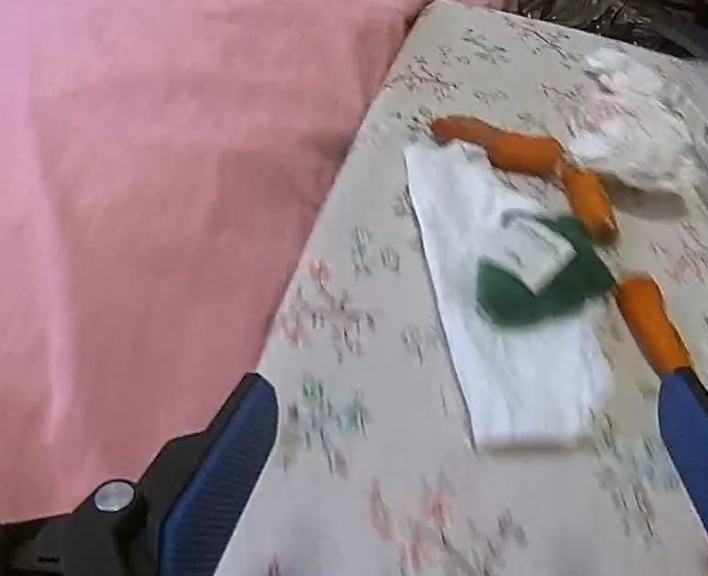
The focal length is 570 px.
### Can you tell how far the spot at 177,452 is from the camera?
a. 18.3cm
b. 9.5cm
b

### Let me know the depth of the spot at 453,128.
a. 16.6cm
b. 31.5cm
b

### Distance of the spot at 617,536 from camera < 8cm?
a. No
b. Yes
a

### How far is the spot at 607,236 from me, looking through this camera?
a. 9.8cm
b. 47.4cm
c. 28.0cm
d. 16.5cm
c

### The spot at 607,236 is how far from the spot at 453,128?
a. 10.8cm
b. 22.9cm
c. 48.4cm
a

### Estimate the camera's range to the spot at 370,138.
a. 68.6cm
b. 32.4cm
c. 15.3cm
b

